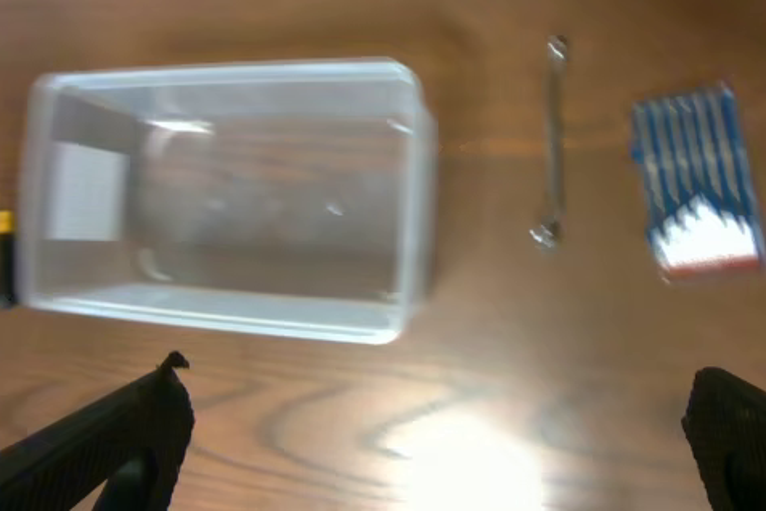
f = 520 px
(1) How close are the fingertips to the container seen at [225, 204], distance-wise? Use metres. Use a full sentence.
Solution: Distance from the claw tips to the container is estimated at 0.432m.
